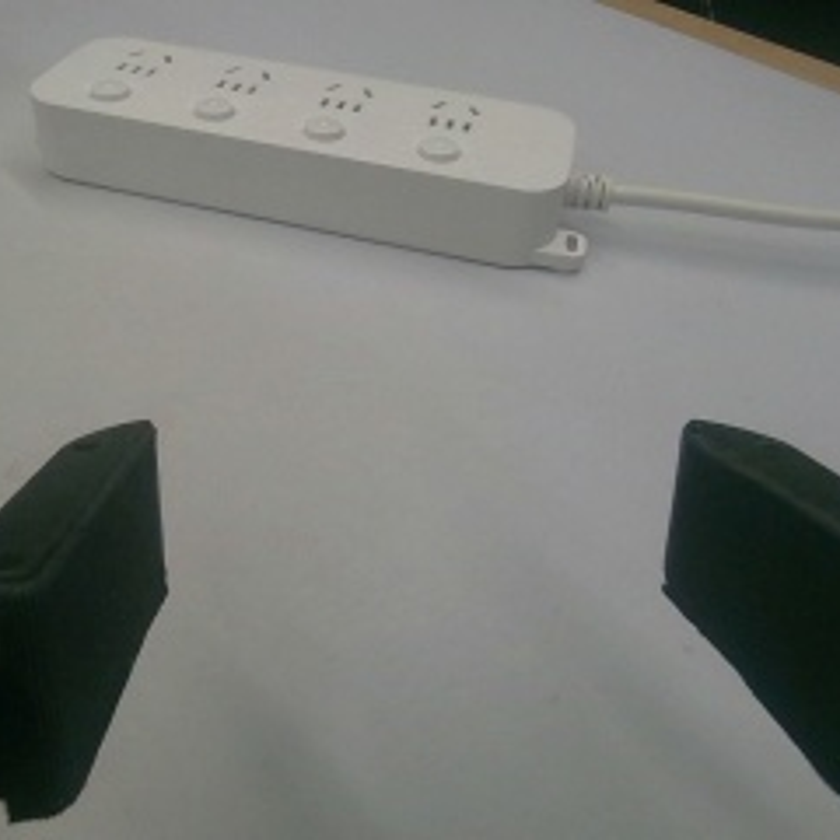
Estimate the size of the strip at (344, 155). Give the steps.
True size: about 19.2 cm
Edge pixels: (33, 103), (561, 192)
Size in the image = sqrt((561 - 33)^2 + (192 - 103)^2) = 535 px
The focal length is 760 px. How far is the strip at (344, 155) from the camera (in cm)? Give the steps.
Depth = focal length * true size / size in the image = 760 * 19.2 / 535 = 27.3 cm
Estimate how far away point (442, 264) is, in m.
0.27
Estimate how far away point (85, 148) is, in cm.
28.4
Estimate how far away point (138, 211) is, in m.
0.29
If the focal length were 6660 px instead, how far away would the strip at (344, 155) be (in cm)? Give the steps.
Depth = focal length * true size / size in the image = 6660 * 19.2 / 535 = 239.0 cm
